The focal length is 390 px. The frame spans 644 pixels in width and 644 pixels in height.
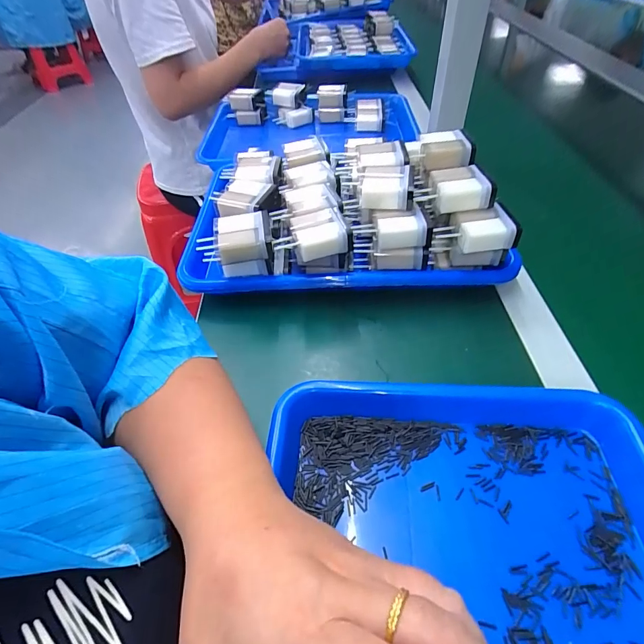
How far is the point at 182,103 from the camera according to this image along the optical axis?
834 mm

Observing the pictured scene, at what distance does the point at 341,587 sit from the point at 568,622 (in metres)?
0.16

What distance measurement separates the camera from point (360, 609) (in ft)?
0.45

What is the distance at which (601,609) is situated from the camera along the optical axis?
215 mm

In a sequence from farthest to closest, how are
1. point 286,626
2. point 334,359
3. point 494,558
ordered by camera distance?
point 334,359 > point 494,558 > point 286,626

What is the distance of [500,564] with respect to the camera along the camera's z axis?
0.757ft

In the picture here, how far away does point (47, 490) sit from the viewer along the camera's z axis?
15.3cm

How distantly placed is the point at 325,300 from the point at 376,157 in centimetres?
14.9

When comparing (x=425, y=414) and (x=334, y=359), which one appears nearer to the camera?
(x=425, y=414)

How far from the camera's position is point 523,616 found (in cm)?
21.4

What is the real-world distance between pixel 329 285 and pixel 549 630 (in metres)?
0.28

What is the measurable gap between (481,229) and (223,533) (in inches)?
11.63

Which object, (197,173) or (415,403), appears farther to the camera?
(197,173)

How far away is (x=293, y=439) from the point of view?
289 millimetres

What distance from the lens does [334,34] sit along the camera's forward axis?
935 mm

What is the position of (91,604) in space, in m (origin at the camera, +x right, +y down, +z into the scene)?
(-0.089, 0.109, 0.151)

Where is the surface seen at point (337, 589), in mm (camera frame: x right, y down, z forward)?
(6, 97, 142)

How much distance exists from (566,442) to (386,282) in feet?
0.61

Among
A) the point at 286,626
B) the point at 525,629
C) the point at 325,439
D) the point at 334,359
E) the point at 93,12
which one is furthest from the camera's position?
the point at 93,12

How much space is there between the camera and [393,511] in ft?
0.83

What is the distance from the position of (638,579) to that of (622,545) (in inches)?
0.68

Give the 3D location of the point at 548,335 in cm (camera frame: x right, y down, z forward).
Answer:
(20.2, 1.2, 34.8)

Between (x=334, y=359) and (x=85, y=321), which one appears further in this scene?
(x=334, y=359)
